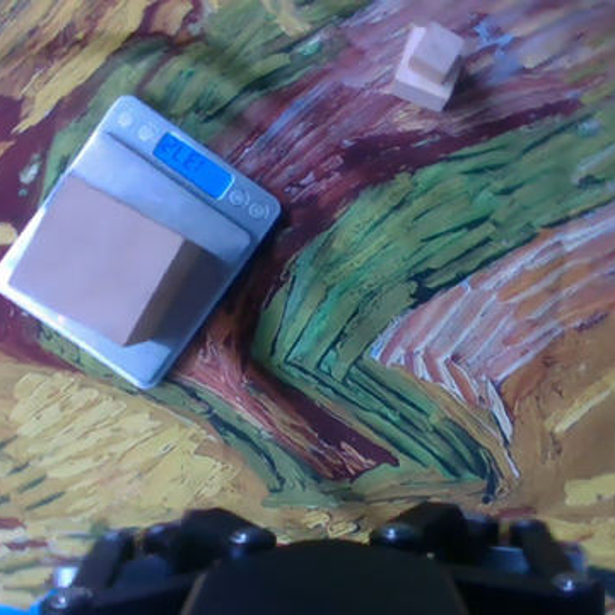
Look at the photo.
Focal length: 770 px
- the cube at column 105, row 265_width: 7.1 centimeters
